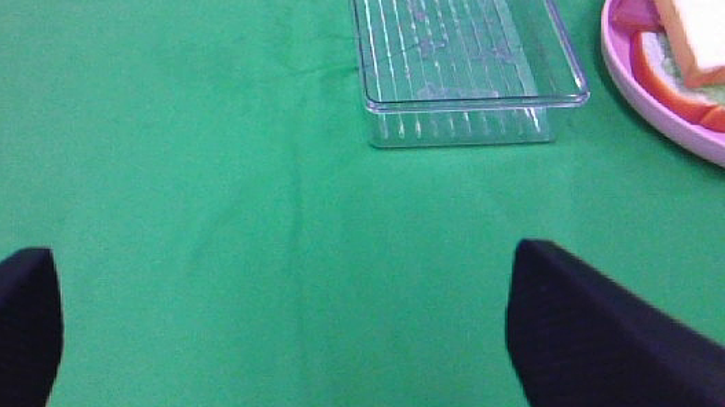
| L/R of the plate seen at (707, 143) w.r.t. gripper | right |
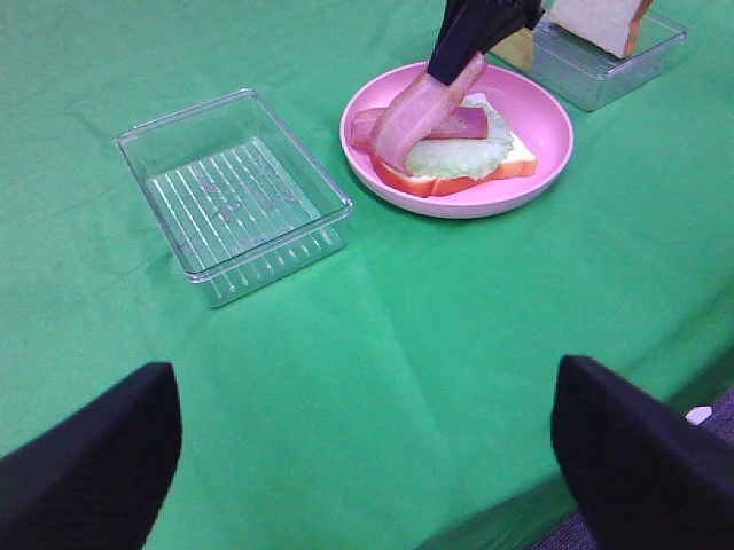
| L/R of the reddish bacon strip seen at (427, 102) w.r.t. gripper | right |
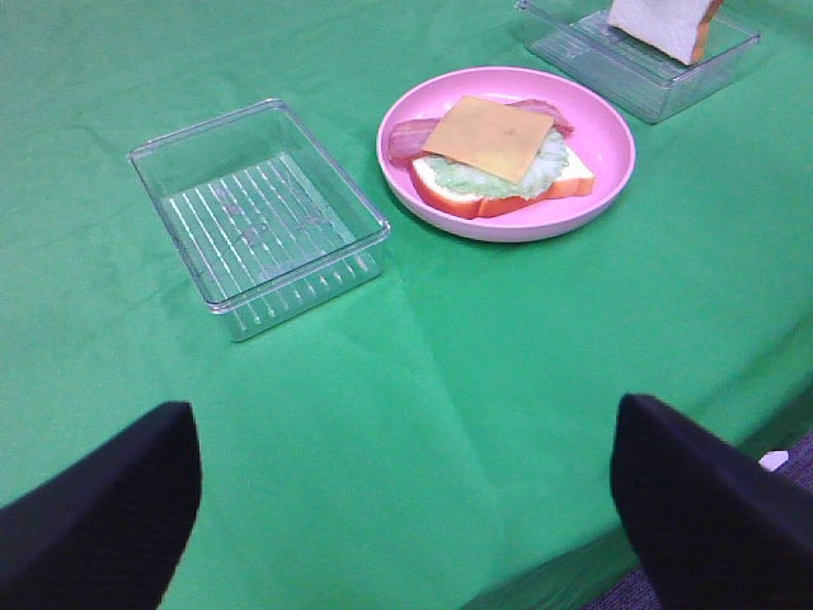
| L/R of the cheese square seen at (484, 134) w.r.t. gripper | right |
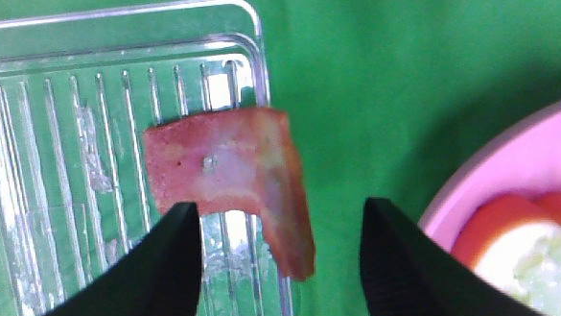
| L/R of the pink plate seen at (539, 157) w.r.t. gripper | right |
